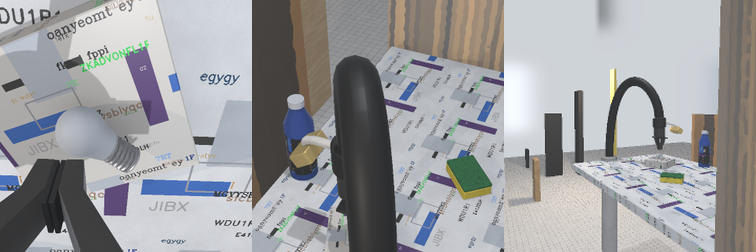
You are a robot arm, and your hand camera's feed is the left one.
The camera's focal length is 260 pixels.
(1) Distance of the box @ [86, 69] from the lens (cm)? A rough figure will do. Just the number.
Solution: 14
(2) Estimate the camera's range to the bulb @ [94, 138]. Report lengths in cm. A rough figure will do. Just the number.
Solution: 13
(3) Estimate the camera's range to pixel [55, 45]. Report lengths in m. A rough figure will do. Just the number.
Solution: 0.13
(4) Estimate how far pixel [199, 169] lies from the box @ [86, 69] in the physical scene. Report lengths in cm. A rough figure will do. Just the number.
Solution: 14
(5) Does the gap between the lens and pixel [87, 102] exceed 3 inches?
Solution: yes
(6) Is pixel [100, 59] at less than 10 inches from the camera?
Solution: yes
